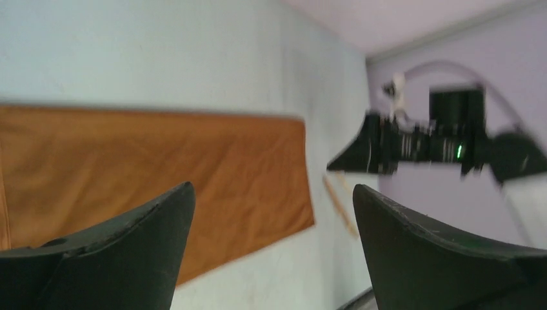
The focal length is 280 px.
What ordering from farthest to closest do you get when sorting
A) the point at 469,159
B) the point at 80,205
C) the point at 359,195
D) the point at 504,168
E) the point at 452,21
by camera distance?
the point at 452,21
the point at 469,159
the point at 504,168
the point at 80,205
the point at 359,195

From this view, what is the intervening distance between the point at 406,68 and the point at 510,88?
0.900 ft

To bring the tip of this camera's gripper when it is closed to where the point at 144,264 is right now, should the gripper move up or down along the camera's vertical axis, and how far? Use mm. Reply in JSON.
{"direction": "down", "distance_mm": 19}

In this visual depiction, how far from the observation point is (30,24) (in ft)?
0.971

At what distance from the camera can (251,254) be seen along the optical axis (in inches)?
18.73

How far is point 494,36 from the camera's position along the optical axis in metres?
0.725

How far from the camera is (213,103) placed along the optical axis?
0.455 metres

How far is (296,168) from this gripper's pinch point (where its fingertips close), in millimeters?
442

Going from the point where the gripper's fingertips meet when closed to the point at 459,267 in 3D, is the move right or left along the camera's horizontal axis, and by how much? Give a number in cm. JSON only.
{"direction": "right", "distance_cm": 4.4}

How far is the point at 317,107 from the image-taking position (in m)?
0.678

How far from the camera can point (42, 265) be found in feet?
0.177

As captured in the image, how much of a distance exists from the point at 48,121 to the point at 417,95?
895 mm

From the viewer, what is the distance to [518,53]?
69.2cm

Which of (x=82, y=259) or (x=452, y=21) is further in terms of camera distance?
(x=452, y=21)

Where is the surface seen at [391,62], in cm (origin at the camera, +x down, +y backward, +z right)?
(-30.7, -90.9, 38.4)

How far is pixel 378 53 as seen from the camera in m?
0.922

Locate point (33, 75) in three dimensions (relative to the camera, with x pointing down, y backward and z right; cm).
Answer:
(-8.6, -29.2, -25.6)

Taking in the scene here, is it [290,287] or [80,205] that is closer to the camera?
[80,205]

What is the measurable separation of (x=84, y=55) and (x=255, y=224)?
1.140 ft

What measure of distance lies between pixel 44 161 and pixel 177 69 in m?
0.209

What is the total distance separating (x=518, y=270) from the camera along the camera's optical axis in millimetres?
49

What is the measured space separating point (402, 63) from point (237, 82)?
636 mm

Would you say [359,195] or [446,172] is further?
[446,172]

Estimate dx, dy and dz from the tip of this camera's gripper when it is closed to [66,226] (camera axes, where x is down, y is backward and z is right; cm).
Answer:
(5.8, -14.7, -22.3)

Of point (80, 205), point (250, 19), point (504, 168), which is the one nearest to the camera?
point (80, 205)

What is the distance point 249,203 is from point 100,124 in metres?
0.256

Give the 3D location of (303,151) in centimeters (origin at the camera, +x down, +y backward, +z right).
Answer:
(-1.1, -61.3, 6.3)
